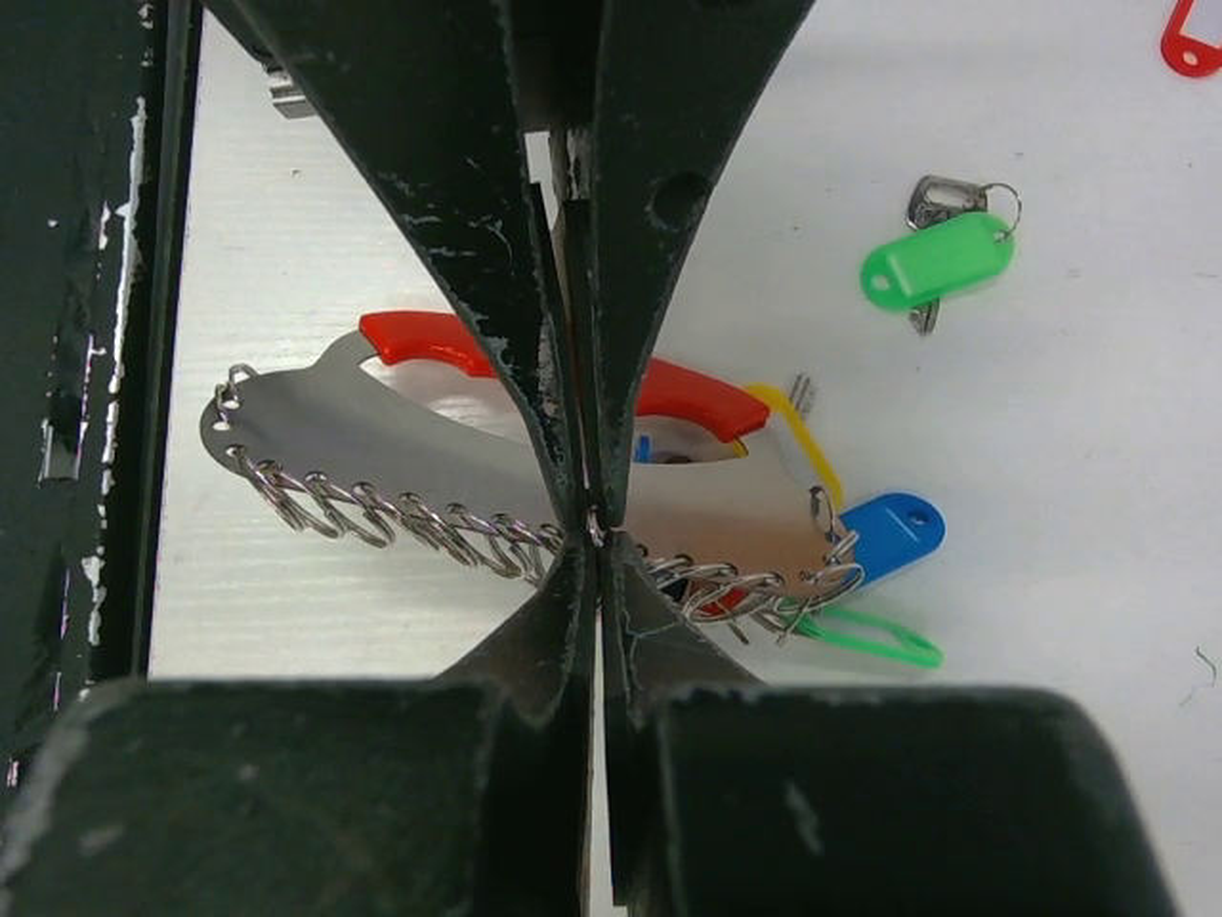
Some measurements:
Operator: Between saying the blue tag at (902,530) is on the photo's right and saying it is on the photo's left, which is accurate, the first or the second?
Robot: the first
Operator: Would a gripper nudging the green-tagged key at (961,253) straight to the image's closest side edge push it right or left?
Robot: right
